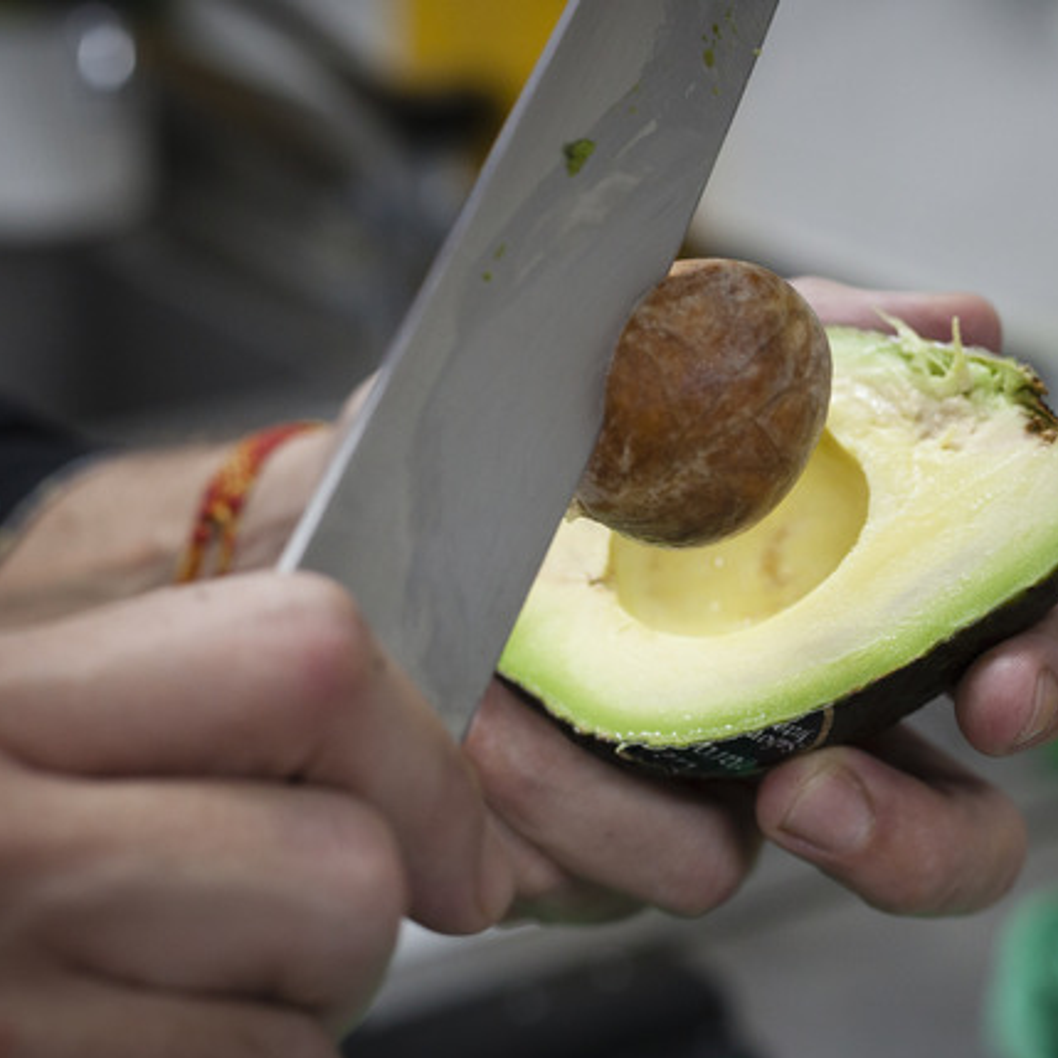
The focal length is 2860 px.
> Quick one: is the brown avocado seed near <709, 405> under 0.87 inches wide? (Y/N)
N
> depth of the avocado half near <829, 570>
44.2 centimetres
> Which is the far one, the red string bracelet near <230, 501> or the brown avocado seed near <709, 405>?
the red string bracelet
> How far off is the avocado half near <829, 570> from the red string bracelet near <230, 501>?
13.4 centimetres
